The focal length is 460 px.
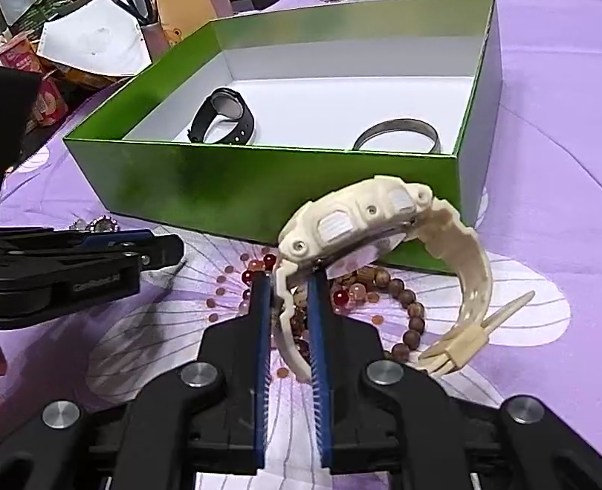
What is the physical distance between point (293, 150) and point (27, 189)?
1.168 ft

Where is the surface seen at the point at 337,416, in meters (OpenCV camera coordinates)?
(0.006, 0.029, 0.073)

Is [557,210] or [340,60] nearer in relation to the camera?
[557,210]

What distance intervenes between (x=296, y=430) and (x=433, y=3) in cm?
30.5

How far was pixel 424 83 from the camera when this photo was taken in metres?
0.35

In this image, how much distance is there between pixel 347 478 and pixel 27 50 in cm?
59.4

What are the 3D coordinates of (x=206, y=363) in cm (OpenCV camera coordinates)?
(-1.7, 2.2, 8.2)

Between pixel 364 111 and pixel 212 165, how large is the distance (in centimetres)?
15.9

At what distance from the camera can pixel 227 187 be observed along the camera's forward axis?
246 millimetres

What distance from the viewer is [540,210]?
9.10 inches

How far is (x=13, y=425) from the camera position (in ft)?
0.72

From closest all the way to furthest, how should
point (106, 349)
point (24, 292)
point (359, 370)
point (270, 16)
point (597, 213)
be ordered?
point (359, 370), point (24, 292), point (597, 213), point (106, 349), point (270, 16)

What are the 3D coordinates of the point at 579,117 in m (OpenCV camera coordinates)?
(0.199, -0.082, 0.272)

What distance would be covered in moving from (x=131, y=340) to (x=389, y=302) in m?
0.14

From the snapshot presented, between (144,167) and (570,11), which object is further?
(570,11)

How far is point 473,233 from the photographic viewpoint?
0.14m

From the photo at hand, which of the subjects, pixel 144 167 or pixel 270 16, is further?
pixel 270 16

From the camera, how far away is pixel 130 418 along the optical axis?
0.220 feet

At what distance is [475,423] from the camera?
7.1 centimetres

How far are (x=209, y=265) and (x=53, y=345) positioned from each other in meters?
0.12

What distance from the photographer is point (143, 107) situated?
1.177 ft

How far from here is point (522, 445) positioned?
0.195 ft

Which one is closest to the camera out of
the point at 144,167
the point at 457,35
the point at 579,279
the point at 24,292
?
the point at 24,292
